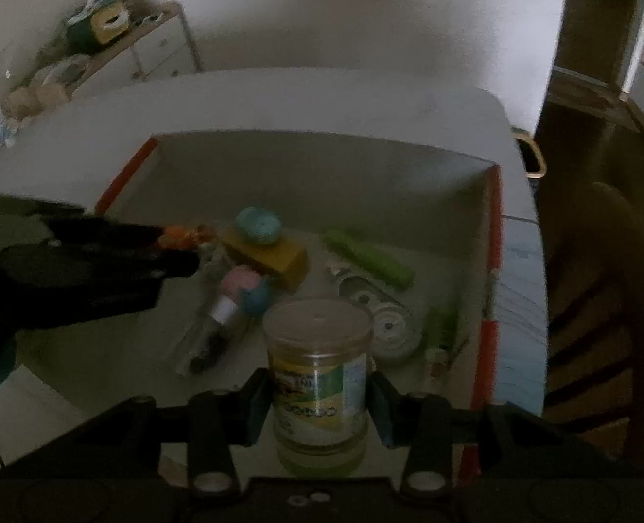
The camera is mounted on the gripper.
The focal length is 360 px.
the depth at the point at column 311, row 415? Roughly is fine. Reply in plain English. By my estimate, the point at column 311, row 415 is 0.11m from the camera.
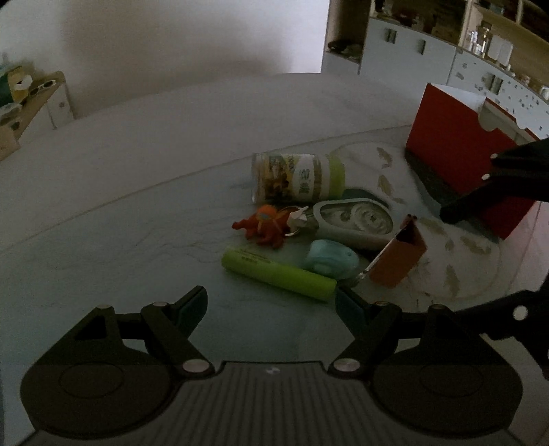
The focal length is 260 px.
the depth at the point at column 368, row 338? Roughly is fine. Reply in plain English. By my estimate, the point at column 368, row 338 is 0.08m from the camera.
